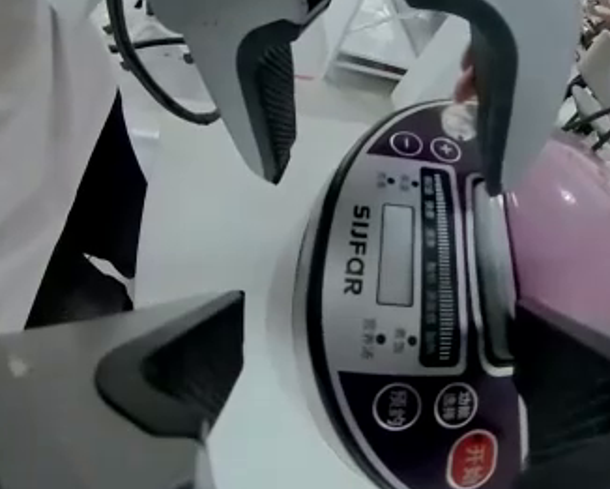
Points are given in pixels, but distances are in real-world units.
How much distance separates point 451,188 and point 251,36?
10.5 centimetres

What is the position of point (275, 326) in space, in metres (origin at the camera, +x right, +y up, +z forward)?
(-0.029, -0.080, 0.287)

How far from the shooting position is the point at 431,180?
11.2 cm

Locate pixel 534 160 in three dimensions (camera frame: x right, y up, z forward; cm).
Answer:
(9.4, 3.0, 8.8)

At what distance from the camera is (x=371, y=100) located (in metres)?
1.560

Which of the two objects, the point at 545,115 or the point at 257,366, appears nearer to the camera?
the point at 545,115

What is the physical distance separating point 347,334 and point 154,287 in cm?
23.2

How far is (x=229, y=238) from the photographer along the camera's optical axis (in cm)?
29.9

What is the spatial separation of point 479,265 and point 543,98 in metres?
0.069

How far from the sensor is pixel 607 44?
61.8 cm

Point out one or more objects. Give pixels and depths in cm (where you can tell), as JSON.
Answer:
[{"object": "lid", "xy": [584, 222]}, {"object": "panel", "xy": [412, 306], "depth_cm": 9.8}]

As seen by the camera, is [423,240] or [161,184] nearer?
[423,240]

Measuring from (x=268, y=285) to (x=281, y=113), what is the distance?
0.650 ft

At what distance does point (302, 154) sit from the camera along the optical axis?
13.73 inches

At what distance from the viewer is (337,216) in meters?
0.111

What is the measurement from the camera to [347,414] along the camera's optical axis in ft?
0.301

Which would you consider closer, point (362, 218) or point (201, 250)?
point (362, 218)

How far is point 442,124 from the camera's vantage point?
126mm
